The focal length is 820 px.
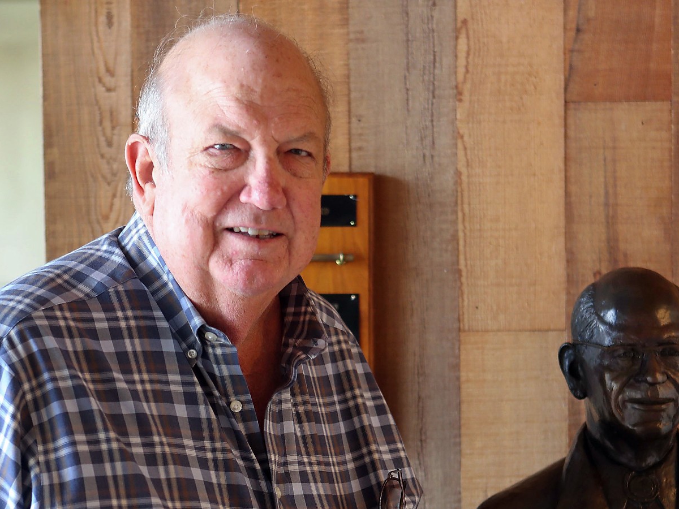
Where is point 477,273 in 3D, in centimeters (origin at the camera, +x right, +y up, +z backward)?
(28, -4, -165)

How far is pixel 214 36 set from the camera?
963 mm

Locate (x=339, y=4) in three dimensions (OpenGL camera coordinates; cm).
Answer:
(0, 50, -163)

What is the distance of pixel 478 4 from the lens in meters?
1.63

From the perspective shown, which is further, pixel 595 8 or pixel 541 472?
pixel 595 8

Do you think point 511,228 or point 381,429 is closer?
point 381,429

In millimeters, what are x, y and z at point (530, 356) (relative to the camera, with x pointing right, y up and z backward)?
(383, -204, -1650)

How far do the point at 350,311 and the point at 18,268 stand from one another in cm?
271

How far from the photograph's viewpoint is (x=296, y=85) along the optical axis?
97cm

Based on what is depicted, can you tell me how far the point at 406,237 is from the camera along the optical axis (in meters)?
1.65

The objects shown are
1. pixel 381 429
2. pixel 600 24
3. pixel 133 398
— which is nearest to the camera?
pixel 133 398

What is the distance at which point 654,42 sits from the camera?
163 cm

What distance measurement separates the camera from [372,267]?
1.61m

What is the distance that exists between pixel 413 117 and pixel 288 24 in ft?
1.02

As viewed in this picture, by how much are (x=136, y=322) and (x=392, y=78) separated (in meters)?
0.88

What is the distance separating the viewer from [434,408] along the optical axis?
1649 millimetres

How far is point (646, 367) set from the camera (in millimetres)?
1178

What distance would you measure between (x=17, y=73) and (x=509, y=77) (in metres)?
2.87

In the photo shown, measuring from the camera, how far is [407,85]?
1.64 m

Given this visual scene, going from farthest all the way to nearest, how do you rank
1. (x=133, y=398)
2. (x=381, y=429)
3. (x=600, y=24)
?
(x=600, y=24) → (x=381, y=429) → (x=133, y=398)

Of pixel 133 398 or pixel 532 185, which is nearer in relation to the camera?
pixel 133 398

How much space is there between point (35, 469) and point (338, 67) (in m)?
1.05

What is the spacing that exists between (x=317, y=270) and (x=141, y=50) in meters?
0.56
